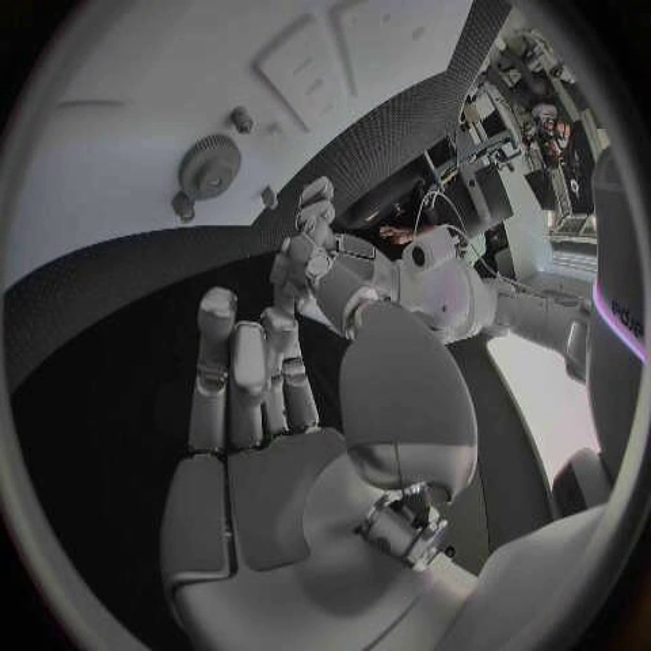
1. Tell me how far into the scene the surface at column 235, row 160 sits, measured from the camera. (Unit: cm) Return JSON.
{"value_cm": 13}
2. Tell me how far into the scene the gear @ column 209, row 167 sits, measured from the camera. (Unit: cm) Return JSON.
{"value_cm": 12}
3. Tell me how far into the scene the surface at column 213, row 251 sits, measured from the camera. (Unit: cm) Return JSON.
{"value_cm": 29}
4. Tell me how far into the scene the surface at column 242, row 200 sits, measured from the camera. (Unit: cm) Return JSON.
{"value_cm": 22}
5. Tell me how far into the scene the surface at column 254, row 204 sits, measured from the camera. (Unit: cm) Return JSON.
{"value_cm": 25}
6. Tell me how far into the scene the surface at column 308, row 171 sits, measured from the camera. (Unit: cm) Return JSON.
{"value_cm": 27}
